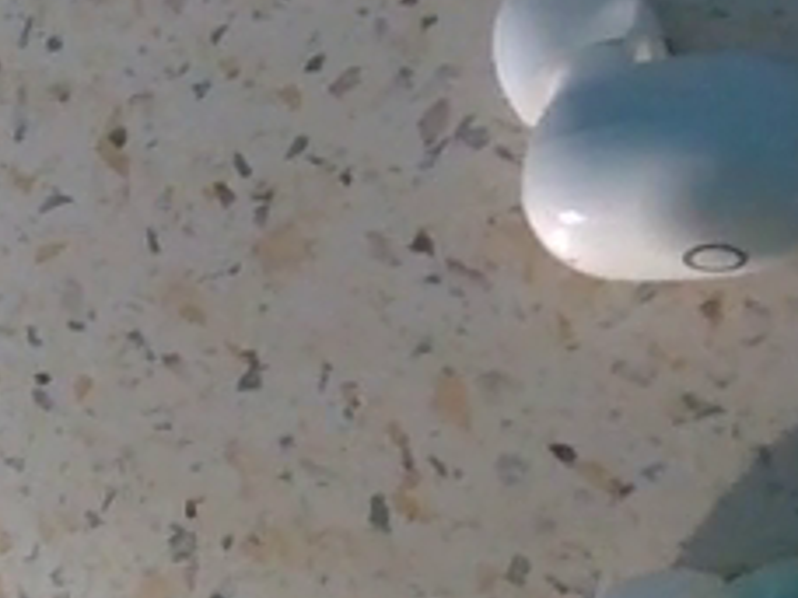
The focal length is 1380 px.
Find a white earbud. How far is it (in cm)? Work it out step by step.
Position in the image: (691, 166)
Endpoints: (581, 272), (693, 58)
Size in pixels = sqrt((693 - 581)^2 + (272 - 58)^2) = 242 px
Physical size: about 1.6 cm
Distance = focal length * physical size / size in pixels = 1380 * 1.6 / 242 = 9.1 cm
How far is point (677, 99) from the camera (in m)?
0.090
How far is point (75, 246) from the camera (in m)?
0.130
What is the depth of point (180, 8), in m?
0.123
